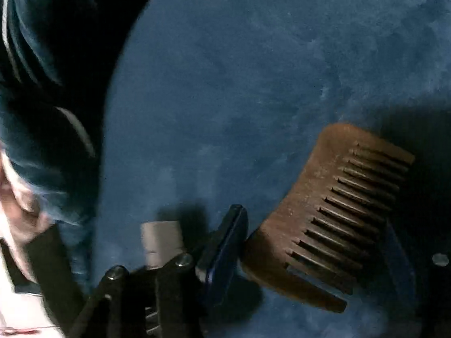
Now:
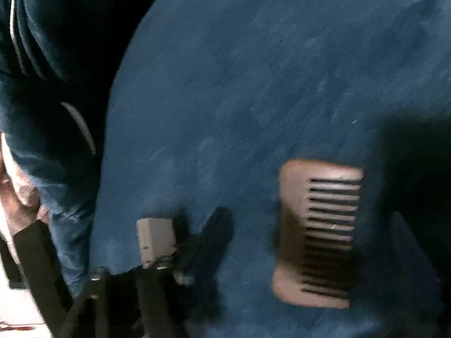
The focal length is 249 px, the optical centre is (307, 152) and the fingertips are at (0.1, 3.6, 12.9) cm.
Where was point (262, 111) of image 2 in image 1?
[263, 117]
